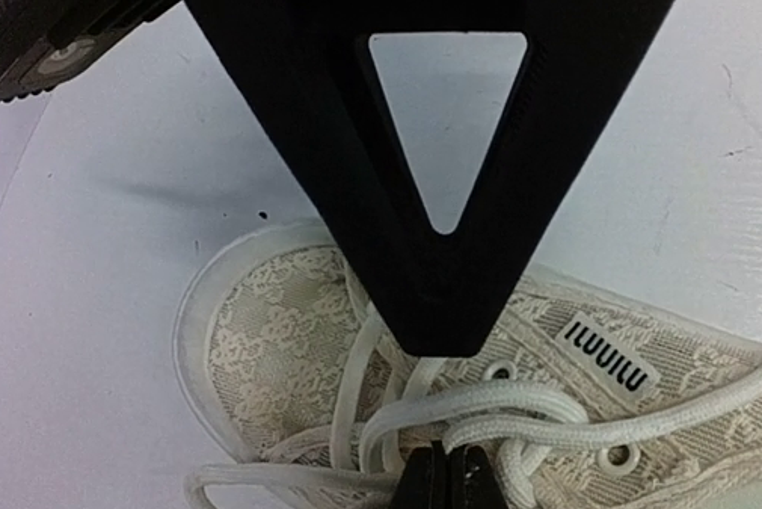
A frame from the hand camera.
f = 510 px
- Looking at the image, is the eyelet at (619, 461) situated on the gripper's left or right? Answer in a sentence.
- Horizontally, the eyelet at (619, 461) is offset from the gripper to the right.
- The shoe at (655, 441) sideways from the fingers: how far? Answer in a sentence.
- The horizontal offset in the image from the tool tip to the shoe at (655, 441) is 37 millimeters right.
